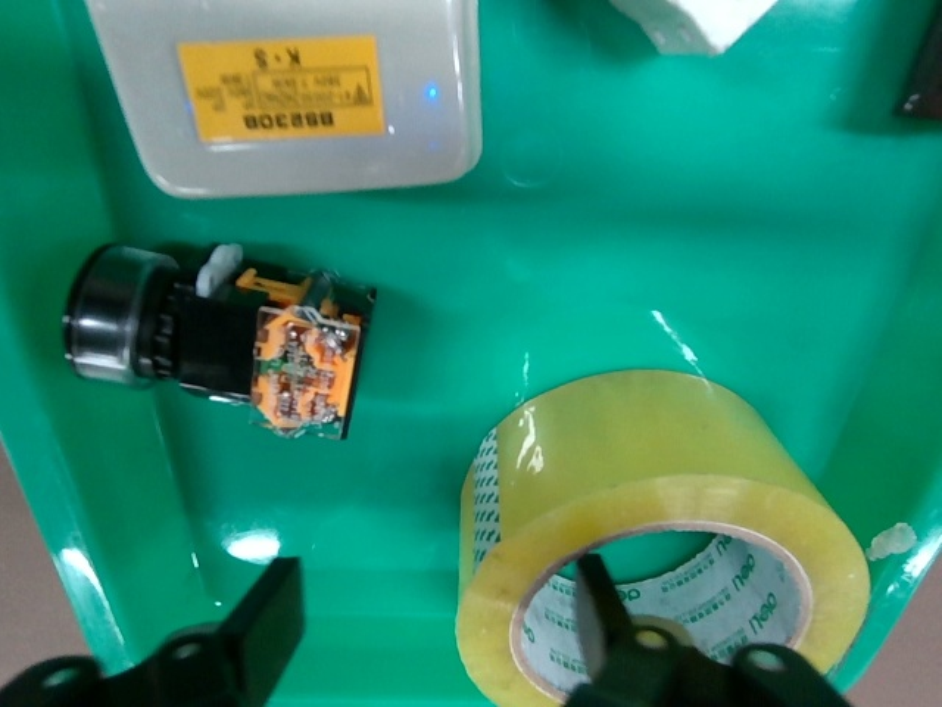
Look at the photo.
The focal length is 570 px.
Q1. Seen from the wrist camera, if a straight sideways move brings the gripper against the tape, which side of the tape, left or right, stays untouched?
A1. Right.

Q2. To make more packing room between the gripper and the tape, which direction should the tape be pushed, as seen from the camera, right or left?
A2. Right.

